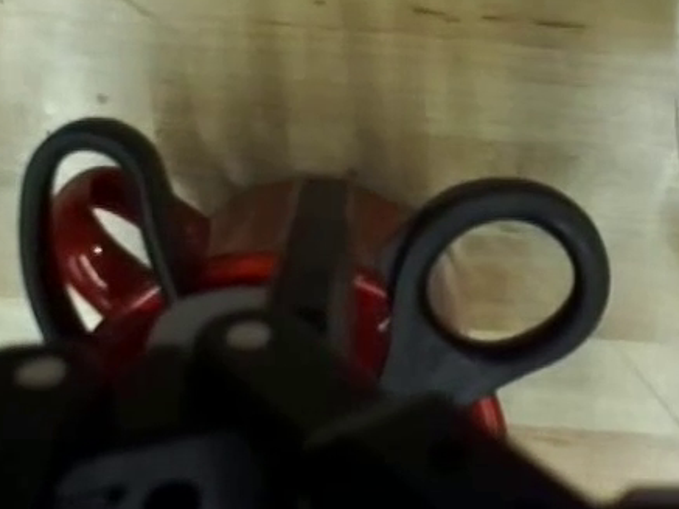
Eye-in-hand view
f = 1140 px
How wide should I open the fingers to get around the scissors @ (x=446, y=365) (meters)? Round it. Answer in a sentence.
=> From the image, the width of the scissors @ (x=446, y=365) is estimated at 0.04 m.
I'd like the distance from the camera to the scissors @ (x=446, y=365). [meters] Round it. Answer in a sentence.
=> The distance from the camera to the scissors @ (x=446, y=365) is 0.21 m.
